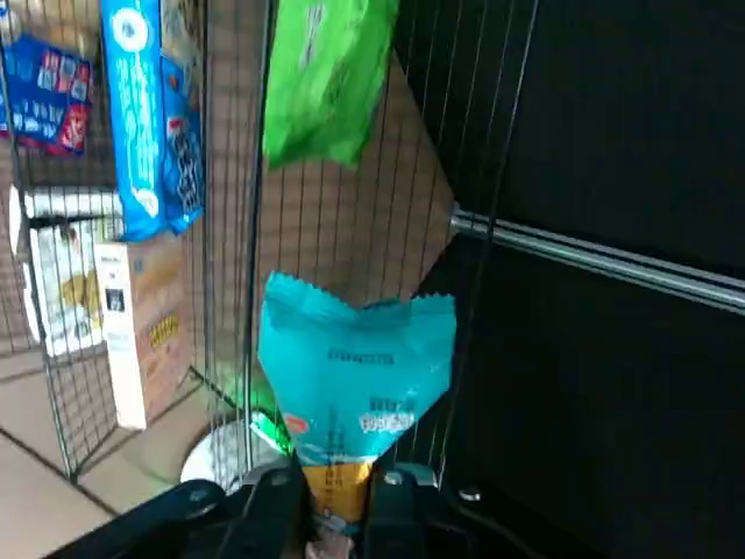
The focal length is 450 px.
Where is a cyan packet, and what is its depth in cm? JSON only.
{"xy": [355, 380], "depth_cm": 13.0}
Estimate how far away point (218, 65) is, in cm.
53.4
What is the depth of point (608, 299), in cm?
78.7
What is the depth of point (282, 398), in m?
0.129
